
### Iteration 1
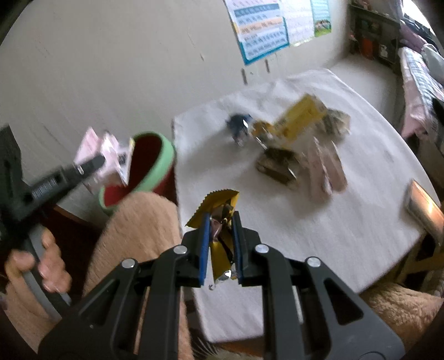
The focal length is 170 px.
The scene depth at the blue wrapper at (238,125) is 291 millimetres.

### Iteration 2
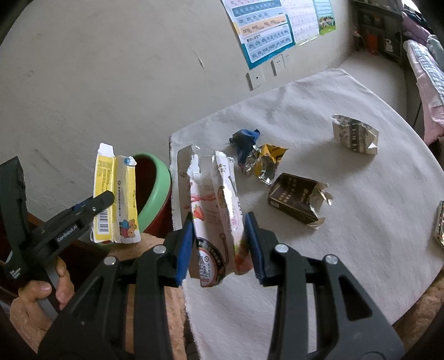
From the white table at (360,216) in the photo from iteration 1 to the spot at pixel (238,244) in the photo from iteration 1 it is 246 millimetres.
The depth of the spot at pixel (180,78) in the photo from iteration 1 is 537 millimetres.
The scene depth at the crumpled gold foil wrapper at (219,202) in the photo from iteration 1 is 121 millimetres.
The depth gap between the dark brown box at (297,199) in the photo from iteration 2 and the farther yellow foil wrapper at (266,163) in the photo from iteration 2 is 33 millimetres.
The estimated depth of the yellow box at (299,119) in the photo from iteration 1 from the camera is 252 millimetres.
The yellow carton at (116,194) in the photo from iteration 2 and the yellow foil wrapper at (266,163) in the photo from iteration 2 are 211 millimetres apart.
